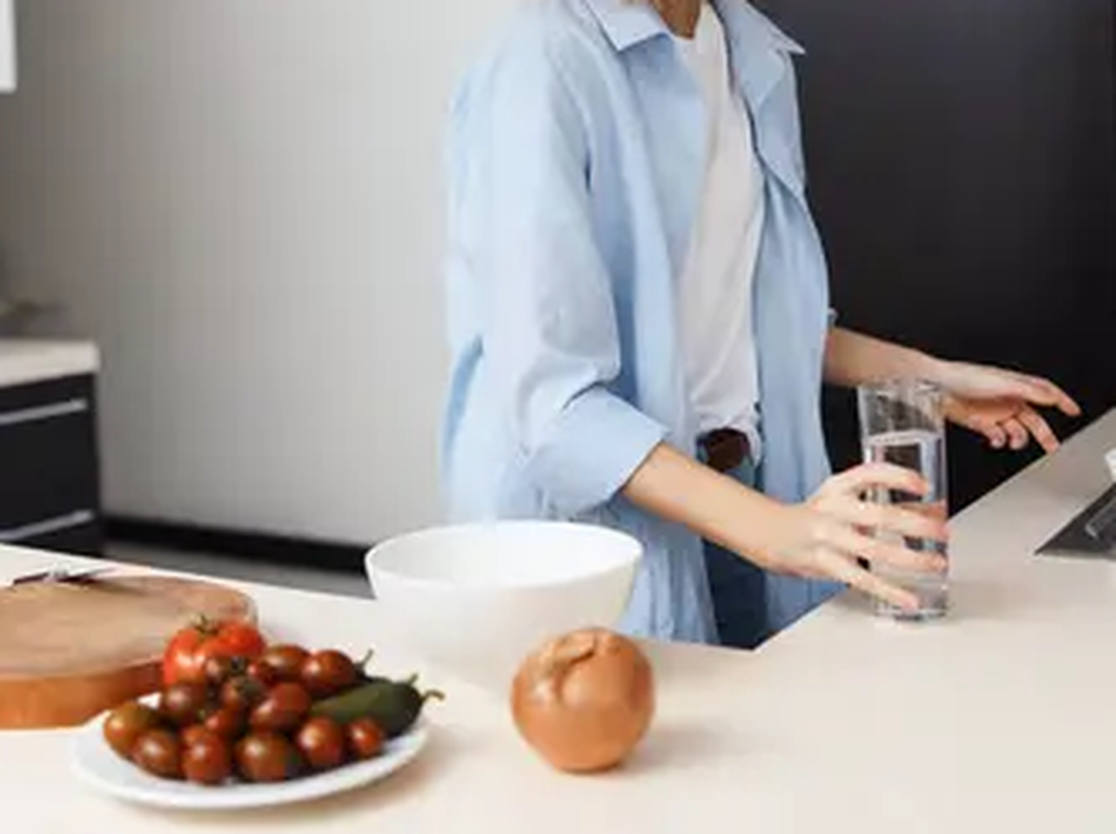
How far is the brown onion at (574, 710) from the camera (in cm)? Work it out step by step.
Edge pixels: (582, 629), (582, 774)
Real size ~ 8.0 cm
Size in pixels = 774 - 629 = 145 px
Focal length ~ 1770 px
Distance from the camera = focal length * real size / size in pixels = 1770 * 8.0 / 145 = 97.7 cm
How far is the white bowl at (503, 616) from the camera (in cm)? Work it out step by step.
Edge pixels: (364, 560), (641, 558)
Real size ~ 17.0 cm
Size in pixels = sqrt((641 - 364)**2 + (560 - 558)**2) = 277 px
Distance from the camera = focal length * real size / size in pixels = 1770 * 17.0 / 277 = 108.6 cm
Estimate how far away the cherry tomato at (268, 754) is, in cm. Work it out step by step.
Edge pixels: (236, 759), (300, 759)
Real size ~ 3.4 cm
Size in pixels = 300 - 236 = 64 px
Distance from the camera = focal length * real size / size in pixels = 1770 * 3.4 / 64 = 94.0 cm
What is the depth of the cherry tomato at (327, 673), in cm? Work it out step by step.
Edge pixels: (299, 673), (361, 673)
Real size ~ 3.6 cm
Size in pixels = 361 - 299 = 62 px
Distance from the camera = focal length * real size / size in pixels = 1770 * 3.6 / 62 = 102.8 cm
